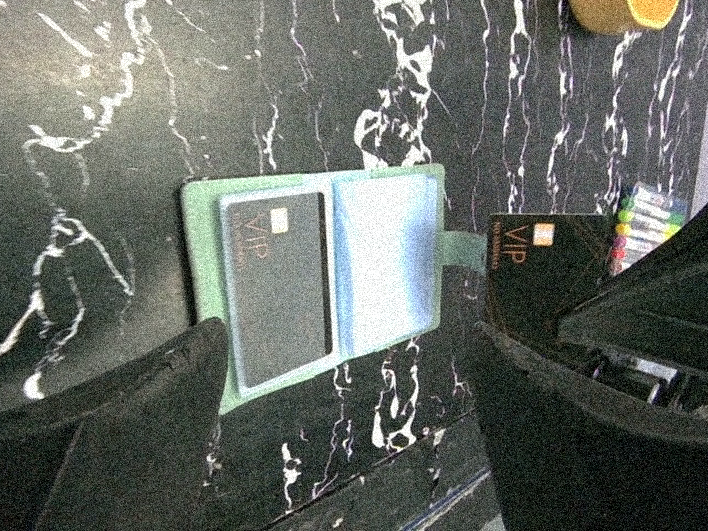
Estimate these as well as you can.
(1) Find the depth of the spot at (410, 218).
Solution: 10.6 in.
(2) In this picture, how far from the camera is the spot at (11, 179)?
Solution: 6.3 in.
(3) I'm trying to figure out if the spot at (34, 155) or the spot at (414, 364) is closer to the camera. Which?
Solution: The spot at (34, 155).
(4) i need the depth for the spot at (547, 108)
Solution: 13.9 in.
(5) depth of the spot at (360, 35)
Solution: 9.4 in.
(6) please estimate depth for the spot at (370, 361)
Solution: 11.2 in.
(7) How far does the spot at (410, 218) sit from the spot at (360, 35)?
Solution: 3.9 in.
